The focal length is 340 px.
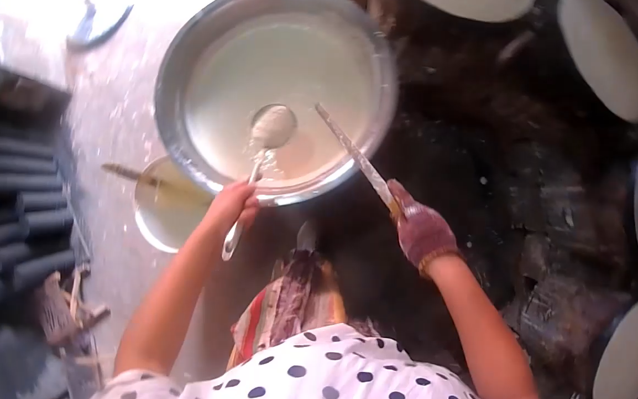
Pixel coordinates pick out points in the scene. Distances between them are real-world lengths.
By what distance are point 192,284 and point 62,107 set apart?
1672 mm

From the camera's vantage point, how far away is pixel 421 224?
47.0 cm

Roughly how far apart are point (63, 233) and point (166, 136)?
3.834 feet

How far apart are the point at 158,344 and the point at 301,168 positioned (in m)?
0.551

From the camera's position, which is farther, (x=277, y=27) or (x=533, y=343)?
(x=533, y=343)

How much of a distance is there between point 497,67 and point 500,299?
3.171 ft

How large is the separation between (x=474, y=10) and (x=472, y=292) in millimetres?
588

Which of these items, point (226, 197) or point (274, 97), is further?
point (274, 97)

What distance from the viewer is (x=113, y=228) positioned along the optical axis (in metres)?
1.438

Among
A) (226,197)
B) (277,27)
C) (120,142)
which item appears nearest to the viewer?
(226,197)

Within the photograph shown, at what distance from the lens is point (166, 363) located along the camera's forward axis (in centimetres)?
36.2

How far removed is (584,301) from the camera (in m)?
0.760

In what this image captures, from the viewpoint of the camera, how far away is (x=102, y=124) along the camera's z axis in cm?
142.8

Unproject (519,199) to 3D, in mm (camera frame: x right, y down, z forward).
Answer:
(806, -21, 1193)

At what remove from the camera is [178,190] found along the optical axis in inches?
33.32

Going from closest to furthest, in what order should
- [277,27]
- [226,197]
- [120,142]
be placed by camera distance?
[226,197], [277,27], [120,142]

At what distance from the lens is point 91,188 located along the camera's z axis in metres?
1.430

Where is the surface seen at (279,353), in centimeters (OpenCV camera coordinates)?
(-4.0, 15.0, 30.7)

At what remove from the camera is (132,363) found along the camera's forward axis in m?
0.331

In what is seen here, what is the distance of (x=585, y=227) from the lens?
0.803 meters

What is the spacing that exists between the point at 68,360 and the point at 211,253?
1.520m

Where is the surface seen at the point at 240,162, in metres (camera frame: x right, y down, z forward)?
(-0.204, -0.098, 0.872)
